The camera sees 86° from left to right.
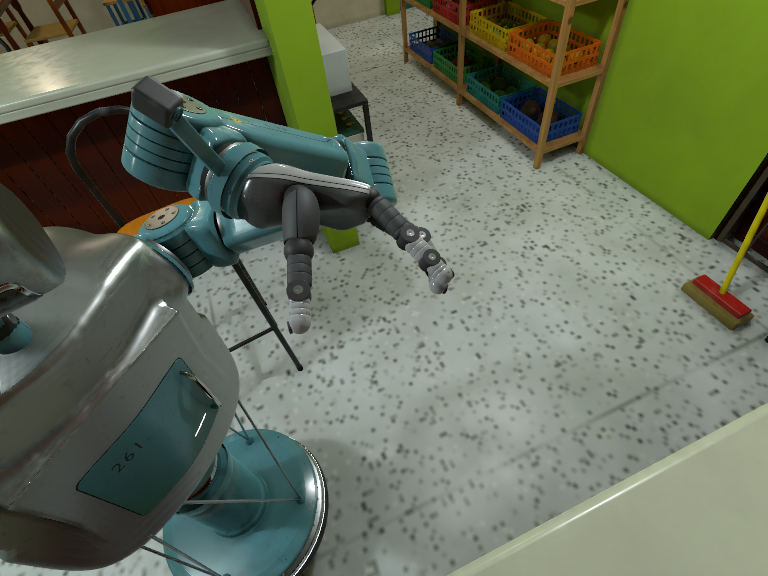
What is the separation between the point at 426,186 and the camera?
8.161ft

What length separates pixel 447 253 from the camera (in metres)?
2.114

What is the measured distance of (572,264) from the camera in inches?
78.14

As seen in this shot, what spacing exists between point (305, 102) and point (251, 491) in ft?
4.418

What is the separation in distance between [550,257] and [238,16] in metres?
1.753

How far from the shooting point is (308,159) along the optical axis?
17.11 inches

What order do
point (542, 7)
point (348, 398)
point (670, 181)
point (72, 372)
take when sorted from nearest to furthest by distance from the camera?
point (72, 372) < point (348, 398) < point (670, 181) < point (542, 7)

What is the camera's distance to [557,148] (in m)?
2.430

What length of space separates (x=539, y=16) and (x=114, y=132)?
235.2 centimetres

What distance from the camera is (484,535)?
1310 mm

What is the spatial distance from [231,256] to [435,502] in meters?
1.145

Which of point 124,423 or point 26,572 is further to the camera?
point 26,572

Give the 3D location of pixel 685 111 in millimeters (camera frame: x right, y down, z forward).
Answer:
(1365, -799, 1876)

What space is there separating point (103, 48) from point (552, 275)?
6.968ft

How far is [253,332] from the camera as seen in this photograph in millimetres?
1916

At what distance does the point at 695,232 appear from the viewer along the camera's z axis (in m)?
2.036

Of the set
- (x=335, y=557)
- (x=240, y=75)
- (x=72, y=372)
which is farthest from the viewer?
(x=240, y=75)

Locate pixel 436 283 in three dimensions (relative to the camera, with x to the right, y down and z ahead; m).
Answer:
(0.043, -0.004, 0.337)

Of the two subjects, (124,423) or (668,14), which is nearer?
(124,423)

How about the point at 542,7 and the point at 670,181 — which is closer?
the point at 670,181

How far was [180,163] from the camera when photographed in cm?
33.9

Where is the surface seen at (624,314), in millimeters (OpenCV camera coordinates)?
(1032, 114, 1778)

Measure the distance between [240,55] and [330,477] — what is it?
62.00 inches
